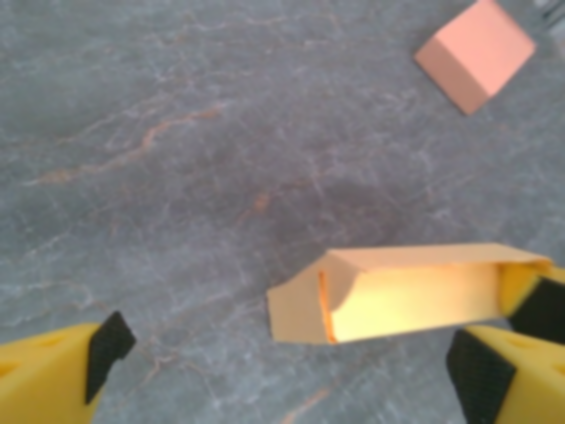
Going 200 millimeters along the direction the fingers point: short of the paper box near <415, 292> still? no
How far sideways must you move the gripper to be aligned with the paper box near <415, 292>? 83 millimeters right
